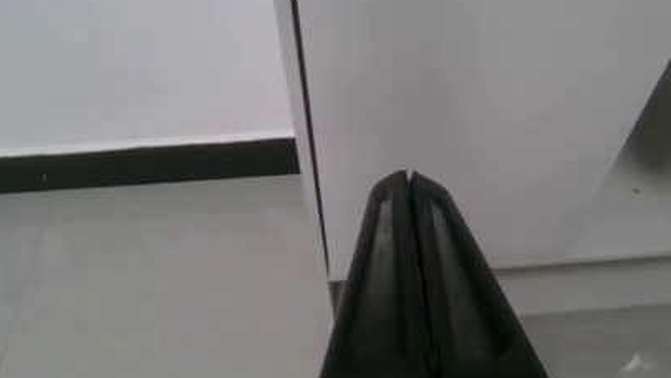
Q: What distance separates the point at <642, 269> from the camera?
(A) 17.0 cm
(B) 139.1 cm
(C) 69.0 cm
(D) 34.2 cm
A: C
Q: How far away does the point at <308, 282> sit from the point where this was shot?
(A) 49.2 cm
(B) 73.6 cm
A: B
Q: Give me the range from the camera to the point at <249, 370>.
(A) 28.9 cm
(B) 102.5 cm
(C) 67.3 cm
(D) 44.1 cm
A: C
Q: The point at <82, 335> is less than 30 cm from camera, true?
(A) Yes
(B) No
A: B
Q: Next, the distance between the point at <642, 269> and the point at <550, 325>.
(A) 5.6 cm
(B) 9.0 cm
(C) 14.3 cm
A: C
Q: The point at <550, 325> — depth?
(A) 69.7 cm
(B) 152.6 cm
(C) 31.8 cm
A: A
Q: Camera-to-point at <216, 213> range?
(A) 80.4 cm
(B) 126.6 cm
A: A
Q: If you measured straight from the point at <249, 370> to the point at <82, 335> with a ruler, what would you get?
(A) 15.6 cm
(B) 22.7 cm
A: B
